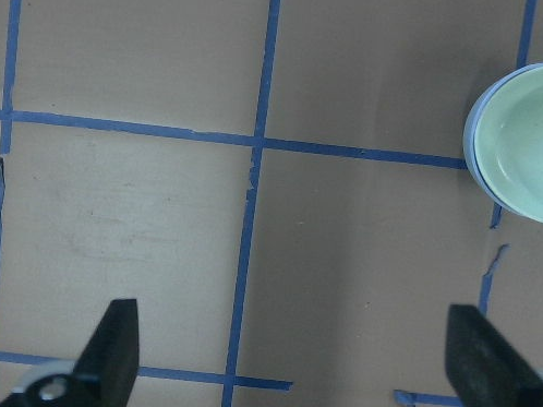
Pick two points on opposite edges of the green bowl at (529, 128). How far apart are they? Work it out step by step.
True span ≈ 12.7 cm
Edge pixels: (527, 71), (527, 216)
Span in the image = 216 − 71 = 145 px
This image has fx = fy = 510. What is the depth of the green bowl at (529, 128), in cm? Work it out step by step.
Depth = focal length × true span ÷ span in the image = 510 × 12.7 ÷ 145 = 44.7 cm
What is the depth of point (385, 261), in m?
0.500
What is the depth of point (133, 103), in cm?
48.7
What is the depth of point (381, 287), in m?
0.502
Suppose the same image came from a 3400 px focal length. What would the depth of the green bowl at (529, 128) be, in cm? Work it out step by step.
Depth = focal length × true span ÷ span in the image = 3400 × 12.7 ÷ 145 = 297.8 cm
